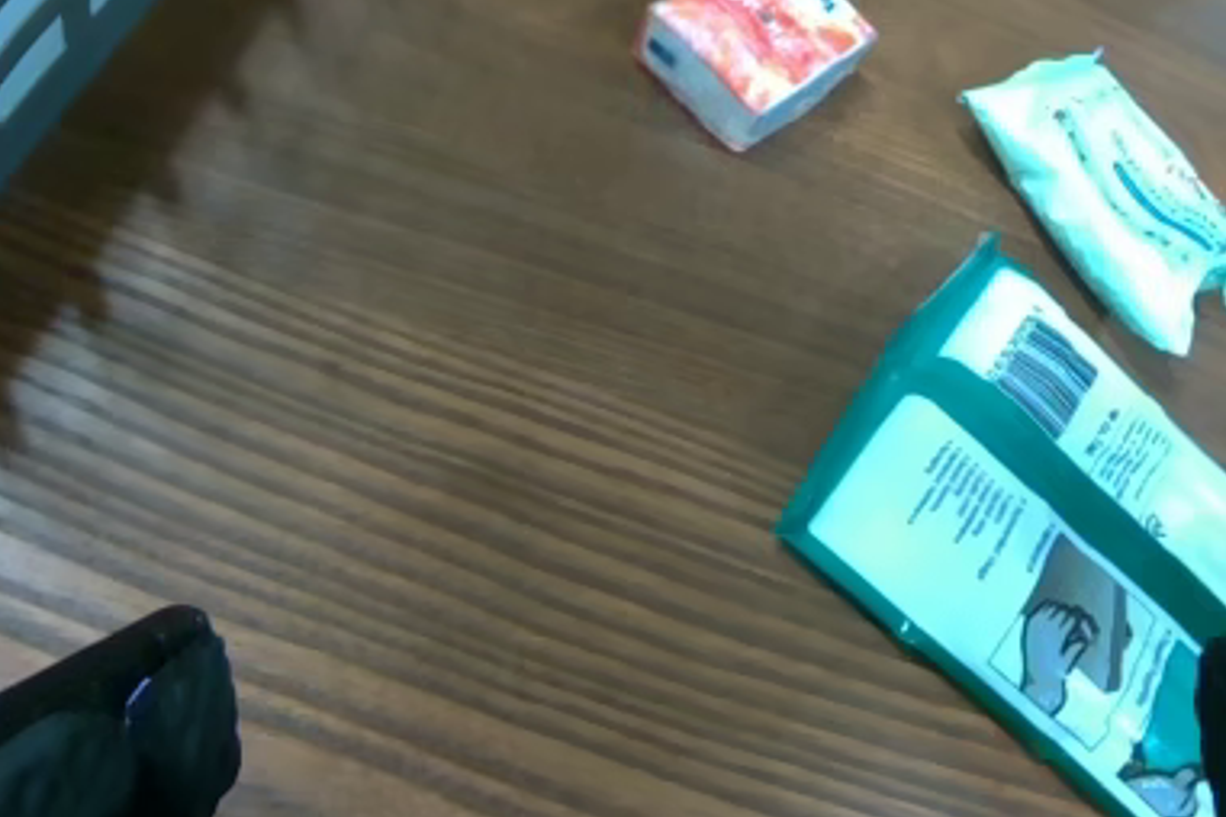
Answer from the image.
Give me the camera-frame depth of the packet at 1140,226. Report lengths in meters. 0.386 m
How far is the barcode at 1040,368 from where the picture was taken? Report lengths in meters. 0.318 m
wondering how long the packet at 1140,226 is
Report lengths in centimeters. 10.6 cm
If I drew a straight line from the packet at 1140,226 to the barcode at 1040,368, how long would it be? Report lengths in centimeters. 10.0 cm
